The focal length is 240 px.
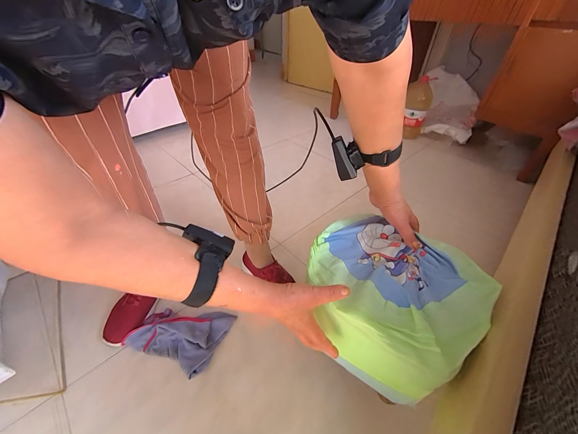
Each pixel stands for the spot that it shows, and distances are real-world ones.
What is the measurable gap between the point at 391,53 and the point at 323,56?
218.3cm

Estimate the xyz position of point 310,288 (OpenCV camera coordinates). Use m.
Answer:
(0.030, 0.101, 0.344)

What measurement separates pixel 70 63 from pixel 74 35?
0.82 inches

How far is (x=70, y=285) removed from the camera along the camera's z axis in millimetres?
655

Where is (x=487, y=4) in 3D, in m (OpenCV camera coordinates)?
(0.782, -0.838, 0.965)

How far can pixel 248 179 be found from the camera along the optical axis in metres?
0.564

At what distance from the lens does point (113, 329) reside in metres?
0.555

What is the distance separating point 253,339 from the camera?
581 millimetres

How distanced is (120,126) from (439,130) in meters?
1.599

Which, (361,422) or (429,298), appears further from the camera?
(361,422)

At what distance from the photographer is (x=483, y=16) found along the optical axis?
99.1 centimetres

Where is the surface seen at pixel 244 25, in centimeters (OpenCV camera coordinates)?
(-3.6, -15.3, 19.6)

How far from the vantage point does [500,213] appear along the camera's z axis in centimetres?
98.9

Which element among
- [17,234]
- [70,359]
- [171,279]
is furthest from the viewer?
[70,359]

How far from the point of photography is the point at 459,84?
1.513 meters

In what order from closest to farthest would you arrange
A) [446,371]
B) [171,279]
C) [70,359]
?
[171,279] < [446,371] < [70,359]

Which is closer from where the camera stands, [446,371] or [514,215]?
[446,371]

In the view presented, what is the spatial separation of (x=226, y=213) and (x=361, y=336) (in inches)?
16.08

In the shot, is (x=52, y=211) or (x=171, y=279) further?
(x=171, y=279)

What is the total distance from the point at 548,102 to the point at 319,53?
5.359ft

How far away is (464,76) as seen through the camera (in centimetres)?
153.8

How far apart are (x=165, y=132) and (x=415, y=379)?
1446 millimetres

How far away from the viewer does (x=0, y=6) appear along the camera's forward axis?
0.121 m
